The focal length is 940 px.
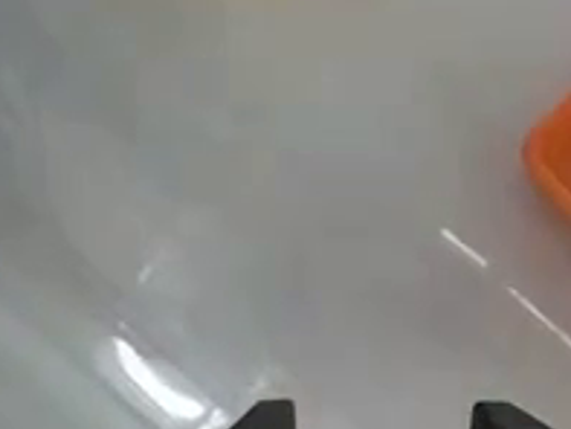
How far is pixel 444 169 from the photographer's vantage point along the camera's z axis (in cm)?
32.3

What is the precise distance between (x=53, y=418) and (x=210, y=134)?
4.38 inches

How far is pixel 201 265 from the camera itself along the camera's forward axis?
323mm

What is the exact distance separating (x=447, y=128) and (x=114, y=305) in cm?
12.9

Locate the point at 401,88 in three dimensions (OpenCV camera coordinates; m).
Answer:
(0.040, -0.042, 0.324)

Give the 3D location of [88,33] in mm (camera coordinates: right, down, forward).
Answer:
(-66, -61, 328)

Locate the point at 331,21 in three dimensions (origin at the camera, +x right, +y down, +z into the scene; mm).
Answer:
(16, -65, 326)

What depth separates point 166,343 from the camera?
1.058 feet

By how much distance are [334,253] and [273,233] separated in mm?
22

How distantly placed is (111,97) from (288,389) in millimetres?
116

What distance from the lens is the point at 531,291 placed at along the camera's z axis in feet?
1.049

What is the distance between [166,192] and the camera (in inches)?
12.79

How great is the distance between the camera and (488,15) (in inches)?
12.79

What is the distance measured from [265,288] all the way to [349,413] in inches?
2.03

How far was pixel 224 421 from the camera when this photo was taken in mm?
321

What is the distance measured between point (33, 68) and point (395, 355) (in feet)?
0.516

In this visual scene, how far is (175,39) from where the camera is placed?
12.89 inches

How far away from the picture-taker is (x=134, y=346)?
32.3 cm
